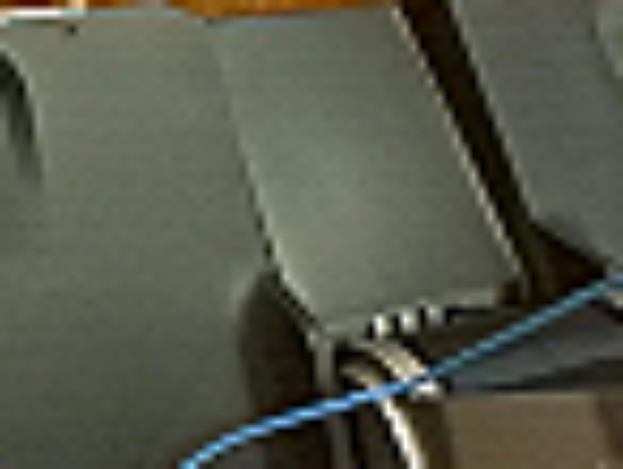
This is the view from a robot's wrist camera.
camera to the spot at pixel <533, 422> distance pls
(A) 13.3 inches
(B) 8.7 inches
A

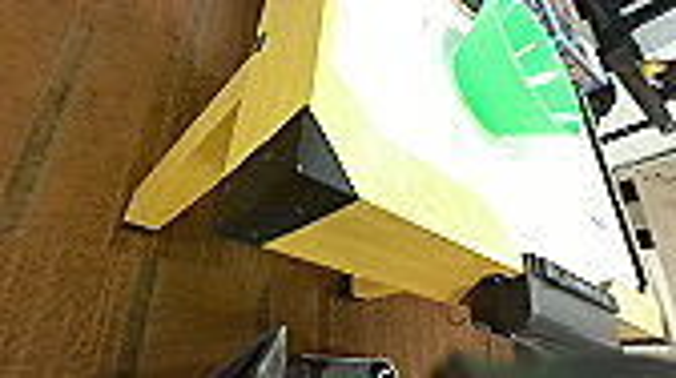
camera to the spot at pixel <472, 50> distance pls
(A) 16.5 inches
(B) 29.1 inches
A

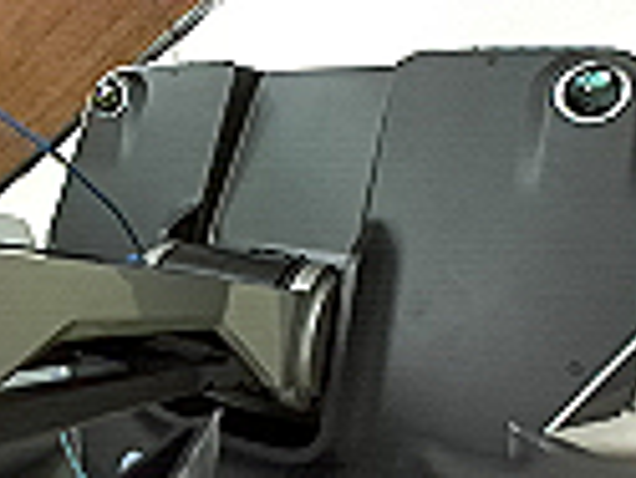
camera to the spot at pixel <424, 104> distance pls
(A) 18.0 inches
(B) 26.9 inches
A

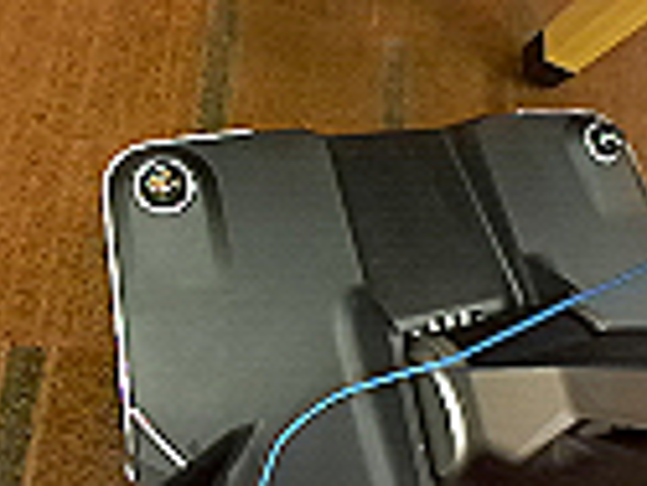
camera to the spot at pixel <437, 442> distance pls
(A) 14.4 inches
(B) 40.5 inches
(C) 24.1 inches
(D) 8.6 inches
A

